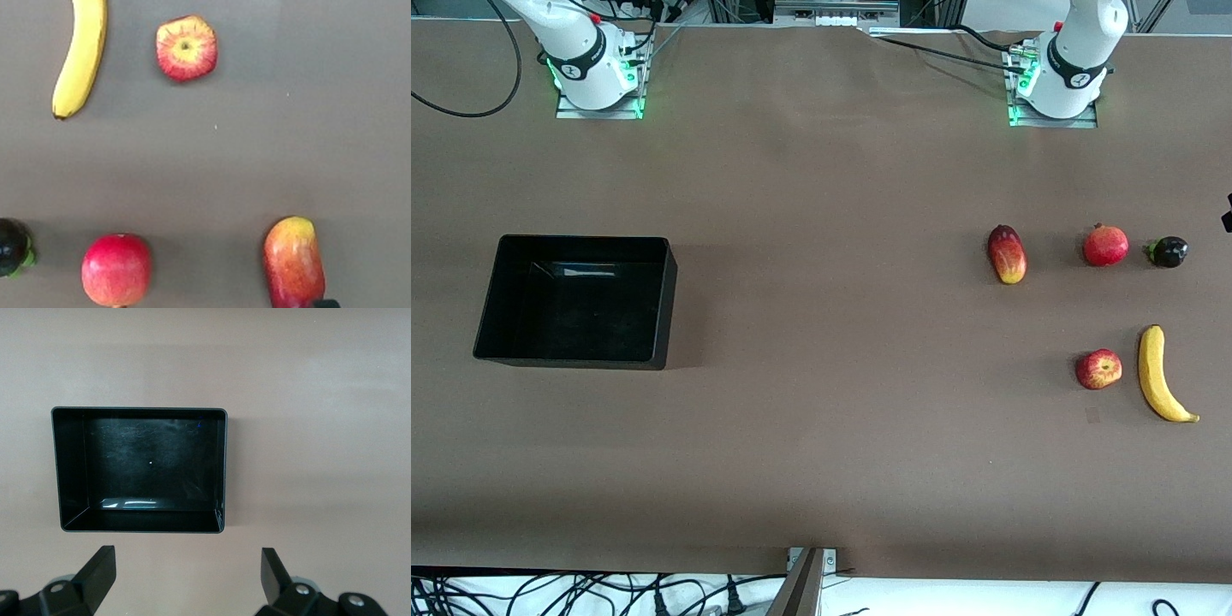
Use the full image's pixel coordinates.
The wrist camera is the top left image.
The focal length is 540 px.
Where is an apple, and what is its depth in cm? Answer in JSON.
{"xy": [187, 46], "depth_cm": 55.0}
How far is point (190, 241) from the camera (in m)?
0.629
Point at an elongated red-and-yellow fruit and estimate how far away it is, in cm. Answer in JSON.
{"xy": [293, 269], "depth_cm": 58.6}
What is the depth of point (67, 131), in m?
0.613
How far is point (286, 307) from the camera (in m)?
0.593
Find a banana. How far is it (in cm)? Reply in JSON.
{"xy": [78, 29], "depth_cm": 56.4}
